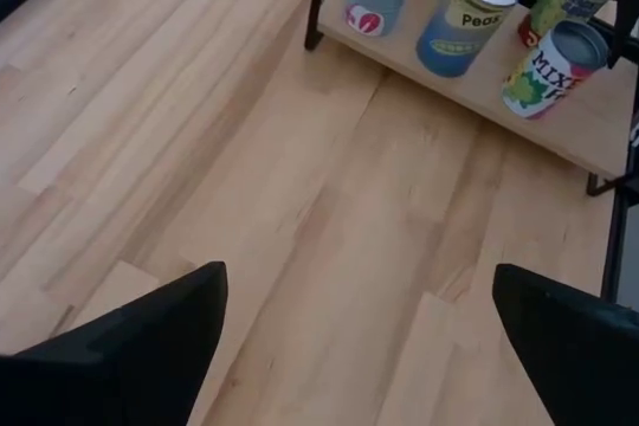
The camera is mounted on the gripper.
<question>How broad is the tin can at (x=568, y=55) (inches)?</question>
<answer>2.2</answer>
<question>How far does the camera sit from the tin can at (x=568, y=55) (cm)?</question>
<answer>37.1</answer>
